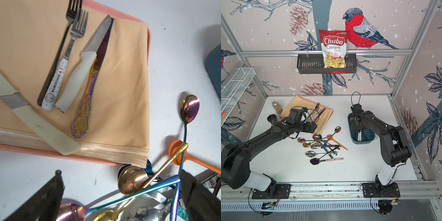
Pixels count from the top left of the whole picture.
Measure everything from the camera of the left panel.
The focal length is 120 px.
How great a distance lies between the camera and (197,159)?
0.218 meters

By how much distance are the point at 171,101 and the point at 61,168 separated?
0.225 meters

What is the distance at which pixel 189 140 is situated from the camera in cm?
23.3

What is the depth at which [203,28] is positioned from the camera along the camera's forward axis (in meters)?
0.294

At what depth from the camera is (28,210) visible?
69 millimetres

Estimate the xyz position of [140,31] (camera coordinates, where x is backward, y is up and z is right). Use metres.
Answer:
(-0.236, 0.146, 0.059)

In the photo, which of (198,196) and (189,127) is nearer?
(198,196)

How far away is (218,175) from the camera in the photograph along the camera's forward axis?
217mm

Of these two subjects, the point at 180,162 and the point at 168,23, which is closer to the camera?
the point at 180,162

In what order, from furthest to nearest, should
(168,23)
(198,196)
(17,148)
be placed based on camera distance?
(168,23)
(17,148)
(198,196)

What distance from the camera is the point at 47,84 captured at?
20.6cm

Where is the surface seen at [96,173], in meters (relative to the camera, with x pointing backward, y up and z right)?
(-0.200, -0.092, -0.021)

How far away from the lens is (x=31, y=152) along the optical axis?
0.590ft

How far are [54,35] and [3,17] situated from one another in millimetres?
78

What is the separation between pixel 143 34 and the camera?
0.767ft

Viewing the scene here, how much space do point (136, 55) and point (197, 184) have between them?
0.683ft

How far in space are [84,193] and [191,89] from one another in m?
0.274
